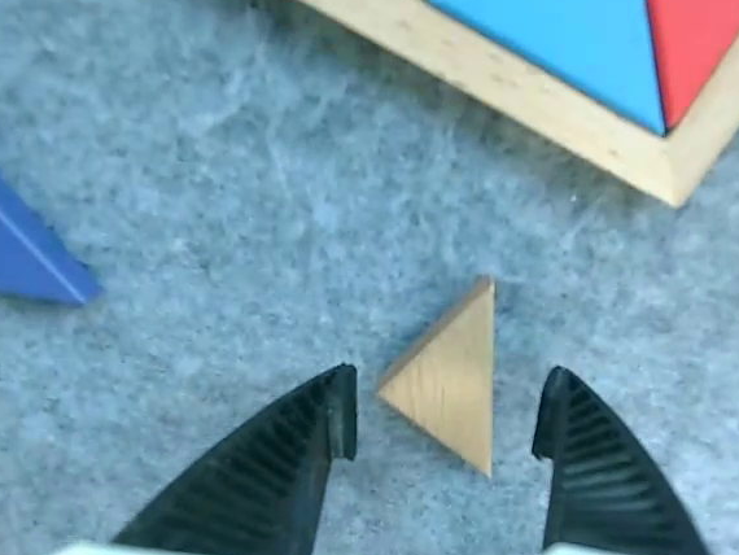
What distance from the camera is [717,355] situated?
12.1cm

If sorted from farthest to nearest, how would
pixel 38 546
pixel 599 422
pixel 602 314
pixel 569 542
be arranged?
pixel 38 546
pixel 602 314
pixel 599 422
pixel 569 542

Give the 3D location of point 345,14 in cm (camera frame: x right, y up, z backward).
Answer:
(-0.4, 4.4, -9.9)

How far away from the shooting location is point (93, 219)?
0.406 ft

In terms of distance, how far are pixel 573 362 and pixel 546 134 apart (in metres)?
0.051

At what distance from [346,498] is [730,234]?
103 mm

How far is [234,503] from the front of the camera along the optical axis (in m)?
0.087

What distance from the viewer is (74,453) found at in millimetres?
145

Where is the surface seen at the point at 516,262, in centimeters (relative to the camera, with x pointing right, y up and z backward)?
(3.0, 0.3, -11.9)

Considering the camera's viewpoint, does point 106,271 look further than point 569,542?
Yes

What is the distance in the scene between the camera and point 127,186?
0.396ft

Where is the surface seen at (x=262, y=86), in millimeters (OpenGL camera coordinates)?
(-20, 36, -112)

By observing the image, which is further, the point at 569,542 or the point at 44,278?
the point at 44,278

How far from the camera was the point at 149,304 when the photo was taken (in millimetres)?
129

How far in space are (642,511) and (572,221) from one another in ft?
0.182

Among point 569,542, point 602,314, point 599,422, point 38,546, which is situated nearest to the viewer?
point 569,542

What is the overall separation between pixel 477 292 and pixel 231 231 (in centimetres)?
5.1

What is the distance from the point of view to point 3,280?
12.0cm

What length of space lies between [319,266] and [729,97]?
0.081 m

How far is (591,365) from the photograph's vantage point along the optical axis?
0.409ft

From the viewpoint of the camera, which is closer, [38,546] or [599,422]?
[599,422]

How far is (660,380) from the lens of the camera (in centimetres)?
12.4

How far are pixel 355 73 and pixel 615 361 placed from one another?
0.080 meters
